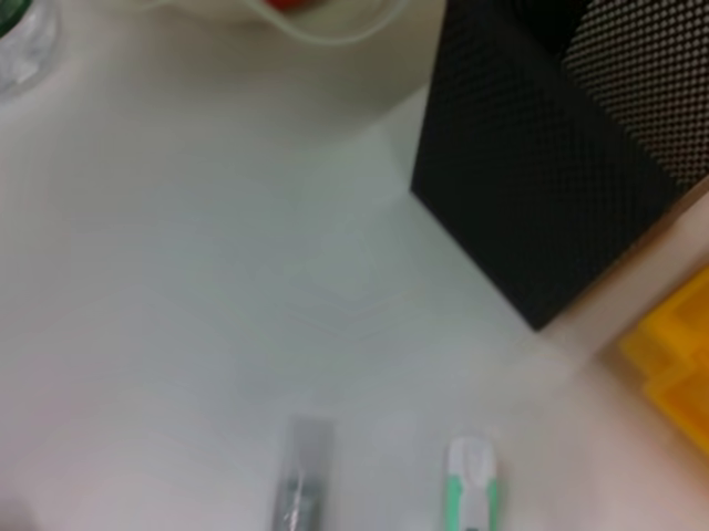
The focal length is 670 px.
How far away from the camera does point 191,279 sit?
0.237 metres

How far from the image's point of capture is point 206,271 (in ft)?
0.782

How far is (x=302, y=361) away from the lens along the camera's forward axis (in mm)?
228

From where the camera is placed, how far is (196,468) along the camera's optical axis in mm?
215

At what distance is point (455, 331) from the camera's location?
0.233 meters

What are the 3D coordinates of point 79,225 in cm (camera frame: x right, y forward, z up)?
(-10.2, 24.3, 1.5)

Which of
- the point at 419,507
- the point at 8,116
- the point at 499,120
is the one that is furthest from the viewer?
the point at 8,116

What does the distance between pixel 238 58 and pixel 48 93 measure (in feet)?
0.243

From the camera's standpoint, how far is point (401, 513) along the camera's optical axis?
0.693 feet

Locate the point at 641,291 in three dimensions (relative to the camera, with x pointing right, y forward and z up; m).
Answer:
(0.099, 0.239, -0.009)

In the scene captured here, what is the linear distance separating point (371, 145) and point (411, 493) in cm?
12.7

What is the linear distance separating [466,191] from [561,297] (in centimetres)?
4.3

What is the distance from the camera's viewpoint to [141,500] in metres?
0.211

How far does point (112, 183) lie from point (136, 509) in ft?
0.379

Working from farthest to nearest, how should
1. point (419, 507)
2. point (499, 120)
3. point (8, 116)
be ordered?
point (8, 116), point (419, 507), point (499, 120)

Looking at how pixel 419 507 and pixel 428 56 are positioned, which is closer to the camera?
pixel 419 507

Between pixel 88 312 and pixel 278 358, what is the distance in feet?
0.222

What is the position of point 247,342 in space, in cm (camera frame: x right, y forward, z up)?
(-3.9, 23.0, -2.6)

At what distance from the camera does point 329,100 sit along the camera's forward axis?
26.4 centimetres

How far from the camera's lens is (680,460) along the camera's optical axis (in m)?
0.219

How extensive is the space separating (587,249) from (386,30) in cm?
14.7

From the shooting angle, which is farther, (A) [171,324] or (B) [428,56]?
(B) [428,56]
